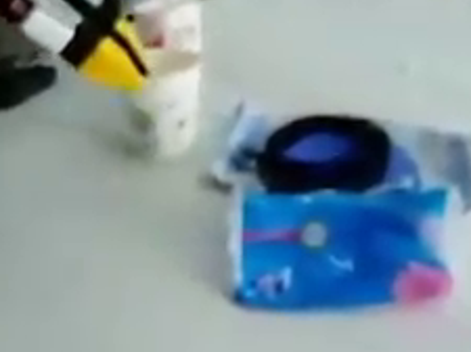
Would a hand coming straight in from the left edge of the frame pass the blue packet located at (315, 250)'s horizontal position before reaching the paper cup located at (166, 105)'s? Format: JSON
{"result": "no"}
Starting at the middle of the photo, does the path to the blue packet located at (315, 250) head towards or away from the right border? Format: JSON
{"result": "towards"}
